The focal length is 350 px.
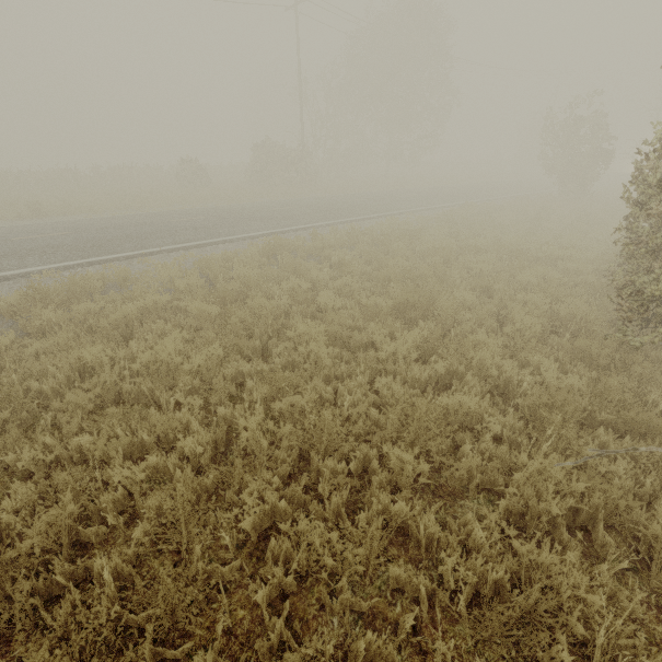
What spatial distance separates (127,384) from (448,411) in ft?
14.5

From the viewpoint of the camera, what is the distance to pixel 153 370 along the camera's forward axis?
5041mm

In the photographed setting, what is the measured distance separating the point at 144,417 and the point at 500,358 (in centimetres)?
515

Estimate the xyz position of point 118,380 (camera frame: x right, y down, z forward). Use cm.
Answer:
(-302, 70, 495)

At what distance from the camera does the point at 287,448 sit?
4.08 m

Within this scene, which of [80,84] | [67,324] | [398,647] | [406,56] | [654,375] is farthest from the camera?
[80,84]

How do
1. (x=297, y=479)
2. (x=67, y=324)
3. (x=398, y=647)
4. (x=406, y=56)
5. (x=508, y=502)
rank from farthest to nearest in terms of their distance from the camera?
(x=406, y=56) > (x=67, y=324) > (x=297, y=479) > (x=508, y=502) > (x=398, y=647)

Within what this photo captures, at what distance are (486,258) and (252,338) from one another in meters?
7.65

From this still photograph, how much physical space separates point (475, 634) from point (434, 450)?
5.78 ft

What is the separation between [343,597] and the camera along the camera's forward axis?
271 centimetres

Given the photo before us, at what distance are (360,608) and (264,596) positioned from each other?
30.9 inches

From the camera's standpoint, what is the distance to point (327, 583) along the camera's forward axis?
2.98m

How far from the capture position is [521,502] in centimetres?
333

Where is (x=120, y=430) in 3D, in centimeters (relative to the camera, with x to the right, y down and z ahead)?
(-247, 117, 410)

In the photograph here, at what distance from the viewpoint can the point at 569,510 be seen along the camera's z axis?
345 cm

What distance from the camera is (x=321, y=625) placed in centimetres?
272

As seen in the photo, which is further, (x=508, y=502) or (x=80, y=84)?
(x=80, y=84)

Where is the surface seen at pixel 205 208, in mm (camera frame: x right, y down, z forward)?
(-6407, -6228, 17773)

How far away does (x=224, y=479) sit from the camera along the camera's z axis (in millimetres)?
3617

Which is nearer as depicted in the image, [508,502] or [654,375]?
[508,502]

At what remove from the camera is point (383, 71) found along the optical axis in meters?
28.1

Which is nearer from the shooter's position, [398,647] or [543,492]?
[398,647]

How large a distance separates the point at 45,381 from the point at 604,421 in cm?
748
